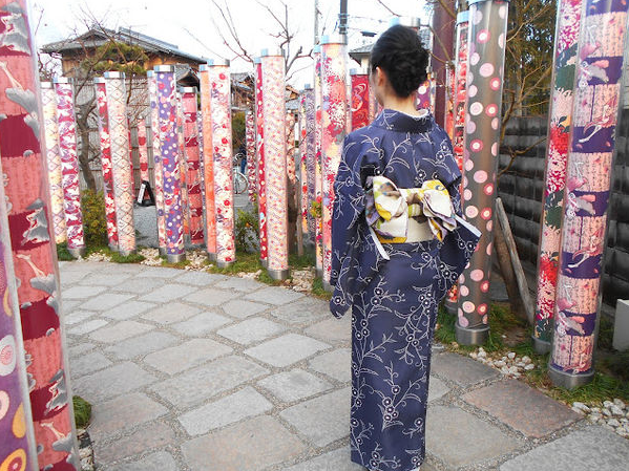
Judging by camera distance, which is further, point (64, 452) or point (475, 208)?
point (475, 208)

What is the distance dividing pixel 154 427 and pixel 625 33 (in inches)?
140

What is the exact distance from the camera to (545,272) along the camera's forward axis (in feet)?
12.6

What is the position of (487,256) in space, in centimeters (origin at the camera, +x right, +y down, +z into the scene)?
(133, 16, 409)

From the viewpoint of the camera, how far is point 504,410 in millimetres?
3233

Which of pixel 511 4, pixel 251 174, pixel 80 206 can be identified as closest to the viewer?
pixel 511 4

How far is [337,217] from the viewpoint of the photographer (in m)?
2.49

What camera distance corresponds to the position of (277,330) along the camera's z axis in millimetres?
4665

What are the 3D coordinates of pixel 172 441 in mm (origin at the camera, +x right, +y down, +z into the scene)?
(-802, 1164, 2991)

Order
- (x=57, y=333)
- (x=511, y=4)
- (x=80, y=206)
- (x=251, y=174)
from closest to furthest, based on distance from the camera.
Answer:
(x=57, y=333) → (x=511, y=4) → (x=80, y=206) → (x=251, y=174)

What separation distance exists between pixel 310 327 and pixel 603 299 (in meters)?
2.72

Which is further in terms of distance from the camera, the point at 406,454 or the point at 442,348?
the point at 442,348

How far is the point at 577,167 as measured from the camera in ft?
10.6

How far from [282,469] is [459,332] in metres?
2.01

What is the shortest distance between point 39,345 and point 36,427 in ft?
1.15

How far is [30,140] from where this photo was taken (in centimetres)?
199

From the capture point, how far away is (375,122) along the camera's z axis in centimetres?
249

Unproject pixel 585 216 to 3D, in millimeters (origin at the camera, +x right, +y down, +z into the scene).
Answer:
(1642, -115, 3246)

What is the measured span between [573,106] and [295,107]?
35.6 feet

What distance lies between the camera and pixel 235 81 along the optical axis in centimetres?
806

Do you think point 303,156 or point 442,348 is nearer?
point 442,348

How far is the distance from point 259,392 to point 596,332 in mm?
2213

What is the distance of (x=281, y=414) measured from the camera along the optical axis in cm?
324
